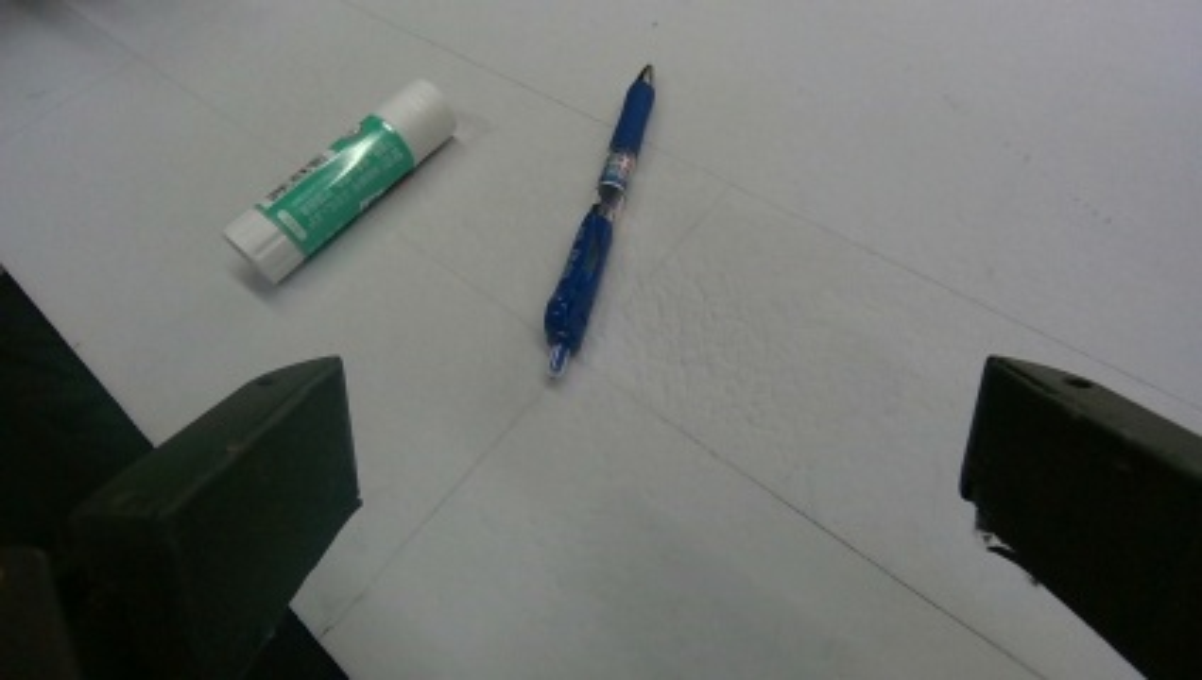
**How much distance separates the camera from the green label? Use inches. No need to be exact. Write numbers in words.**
Nine inches.

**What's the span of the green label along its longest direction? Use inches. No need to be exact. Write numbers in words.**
Two inches.

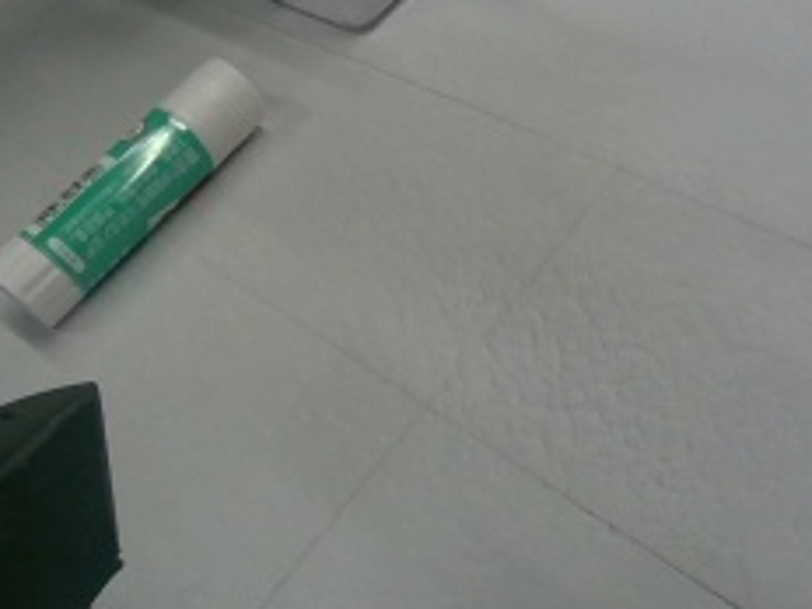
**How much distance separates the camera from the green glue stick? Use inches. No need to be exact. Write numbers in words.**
Eight inches.

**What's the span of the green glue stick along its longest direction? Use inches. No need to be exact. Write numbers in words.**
Four inches.

